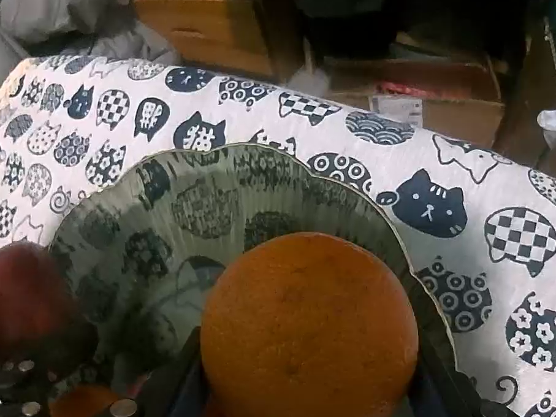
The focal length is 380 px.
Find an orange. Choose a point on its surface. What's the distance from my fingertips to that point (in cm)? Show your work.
Where the fingertips would meet: at (310, 346), depth ≈ 12.9 cm
Orange: at (308, 325), depth ≈ 8.8 cm
Forward = object depth - fingertip depth = 8.8 - 12.9 = -4.1 cm
Right of the fingertips ≈ -0.1 cm
Down from the fingertips ≈ -1.7 cm
Total distance = √(forward² + right² + down²) = √((-4.1)² + (-0.1)² + (-1.7)²) = 4.4 cm
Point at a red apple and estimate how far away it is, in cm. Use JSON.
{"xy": [22, 311], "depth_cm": 12.9}
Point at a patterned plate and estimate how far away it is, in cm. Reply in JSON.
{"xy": [141, 252], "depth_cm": 23.2}
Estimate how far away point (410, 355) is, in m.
0.093
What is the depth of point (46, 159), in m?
0.275
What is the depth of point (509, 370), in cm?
14.5
